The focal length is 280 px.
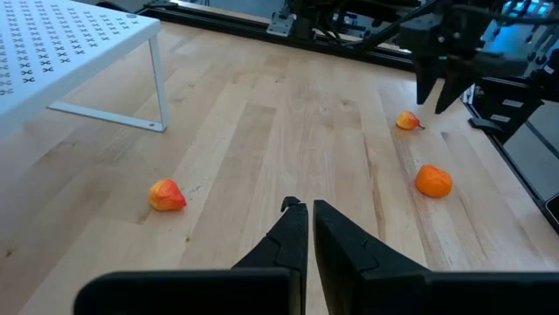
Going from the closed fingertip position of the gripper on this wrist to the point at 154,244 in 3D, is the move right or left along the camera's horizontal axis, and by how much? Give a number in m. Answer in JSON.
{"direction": "left", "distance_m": 0.124}

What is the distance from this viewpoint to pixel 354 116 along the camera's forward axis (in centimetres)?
47.0

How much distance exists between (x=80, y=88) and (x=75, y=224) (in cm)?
25.0

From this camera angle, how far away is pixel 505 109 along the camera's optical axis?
0.683 metres

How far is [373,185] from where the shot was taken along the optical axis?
354mm

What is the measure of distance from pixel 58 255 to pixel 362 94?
49.9 cm

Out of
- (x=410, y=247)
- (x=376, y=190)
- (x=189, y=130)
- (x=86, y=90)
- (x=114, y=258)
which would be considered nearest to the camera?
(x=114, y=258)

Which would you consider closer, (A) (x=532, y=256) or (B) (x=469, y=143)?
(A) (x=532, y=256)

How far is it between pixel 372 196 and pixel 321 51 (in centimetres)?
44.2

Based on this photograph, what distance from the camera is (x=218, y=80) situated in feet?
1.607

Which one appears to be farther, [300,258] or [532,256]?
[532,256]

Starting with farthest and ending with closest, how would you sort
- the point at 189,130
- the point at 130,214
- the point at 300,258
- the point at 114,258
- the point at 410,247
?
1. the point at 189,130
2. the point at 410,247
3. the point at 130,214
4. the point at 114,258
5. the point at 300,258

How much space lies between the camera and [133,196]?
28.6 centimetres

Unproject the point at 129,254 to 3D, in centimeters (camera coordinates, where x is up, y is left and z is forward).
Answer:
(-8.1, 13.1, 24.2)

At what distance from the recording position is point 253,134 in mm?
393

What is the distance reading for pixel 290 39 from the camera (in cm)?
65.9

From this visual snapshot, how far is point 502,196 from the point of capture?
37.8 cm

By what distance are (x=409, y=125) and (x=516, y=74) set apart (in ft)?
0.505

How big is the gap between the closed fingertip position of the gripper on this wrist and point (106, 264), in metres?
0.209

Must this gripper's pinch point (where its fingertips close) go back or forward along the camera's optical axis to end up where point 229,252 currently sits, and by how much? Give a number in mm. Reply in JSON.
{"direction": "forward", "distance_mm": 148}

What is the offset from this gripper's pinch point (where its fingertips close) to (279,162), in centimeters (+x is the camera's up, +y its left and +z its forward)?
(1.7, 1.2, 25.0)

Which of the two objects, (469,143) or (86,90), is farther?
(469,143)

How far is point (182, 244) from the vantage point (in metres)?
0.255

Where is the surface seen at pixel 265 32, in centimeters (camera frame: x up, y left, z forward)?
(29.7, 3.7, 65.7)

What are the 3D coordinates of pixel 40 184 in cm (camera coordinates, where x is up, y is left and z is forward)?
(-2.4, 24.1, 27.9)

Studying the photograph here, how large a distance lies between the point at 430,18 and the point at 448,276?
0.426 metres

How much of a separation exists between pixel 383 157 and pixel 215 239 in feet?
0.851
